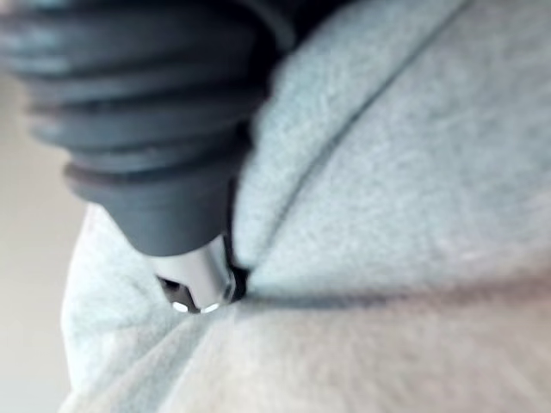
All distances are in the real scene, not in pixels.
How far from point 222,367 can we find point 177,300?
0.080 ft

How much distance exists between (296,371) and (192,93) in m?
0.071

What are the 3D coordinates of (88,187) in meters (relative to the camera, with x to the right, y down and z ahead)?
(-0.042, -0.007, 0.061)

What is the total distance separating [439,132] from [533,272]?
0.048 metres

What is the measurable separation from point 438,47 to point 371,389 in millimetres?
99

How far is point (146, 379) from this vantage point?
9.3 cm

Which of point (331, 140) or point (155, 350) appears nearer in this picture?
point (331, 140)

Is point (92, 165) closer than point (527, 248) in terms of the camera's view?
Yes

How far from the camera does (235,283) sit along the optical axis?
0.278 ft

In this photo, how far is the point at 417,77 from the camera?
0.279 ft

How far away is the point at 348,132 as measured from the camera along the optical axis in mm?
70

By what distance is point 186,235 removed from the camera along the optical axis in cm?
7.1

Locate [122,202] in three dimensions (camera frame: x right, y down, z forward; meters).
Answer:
(-0.035, -0.003, 0.061)

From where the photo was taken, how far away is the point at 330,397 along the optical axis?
6.3 centimetres

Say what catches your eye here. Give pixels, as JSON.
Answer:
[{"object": "cushion", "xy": [413, 172]}]

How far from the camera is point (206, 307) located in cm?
8.6

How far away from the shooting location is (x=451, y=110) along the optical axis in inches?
3.26
